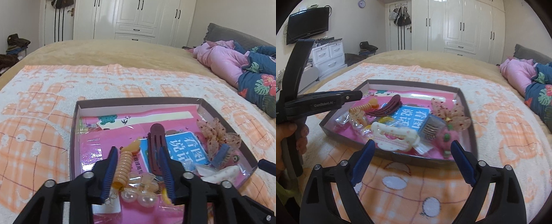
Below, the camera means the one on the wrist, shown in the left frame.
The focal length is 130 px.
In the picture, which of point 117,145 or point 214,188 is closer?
point 214,188

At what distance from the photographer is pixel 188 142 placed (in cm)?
23.1

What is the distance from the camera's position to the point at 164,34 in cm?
233.7

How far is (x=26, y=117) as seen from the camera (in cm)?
20.6

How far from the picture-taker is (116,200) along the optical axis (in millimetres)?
123

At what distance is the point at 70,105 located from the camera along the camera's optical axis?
265 millimetres

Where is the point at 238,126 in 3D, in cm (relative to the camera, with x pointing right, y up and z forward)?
(29.6, -3.8, 30.6)

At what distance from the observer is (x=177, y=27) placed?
7.431ft

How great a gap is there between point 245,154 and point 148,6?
2716 mm

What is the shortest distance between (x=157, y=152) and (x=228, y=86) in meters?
0.743

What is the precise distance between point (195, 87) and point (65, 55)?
0.680 m

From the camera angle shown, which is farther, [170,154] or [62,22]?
[62,22]

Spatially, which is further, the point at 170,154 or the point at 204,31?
the point at 204,31

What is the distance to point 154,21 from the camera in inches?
84.16

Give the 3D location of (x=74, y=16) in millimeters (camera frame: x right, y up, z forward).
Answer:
(-1125, 1735, 1723)

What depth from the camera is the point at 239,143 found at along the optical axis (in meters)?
0.197

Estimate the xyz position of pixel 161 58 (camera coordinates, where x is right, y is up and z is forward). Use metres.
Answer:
(0.156, 0.356, 0.812)

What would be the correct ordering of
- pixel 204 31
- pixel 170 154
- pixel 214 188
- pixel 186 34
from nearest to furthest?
1. pixel 214 188
2. pixel 170 154
3. pixel 204 31
4. pixel 186 34

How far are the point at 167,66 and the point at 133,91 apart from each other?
39.8cm

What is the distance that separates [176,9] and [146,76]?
2635mm

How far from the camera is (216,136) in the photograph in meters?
0.223

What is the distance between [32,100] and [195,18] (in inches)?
121.92

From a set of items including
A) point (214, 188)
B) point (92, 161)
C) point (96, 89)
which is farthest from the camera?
point (96, 89)
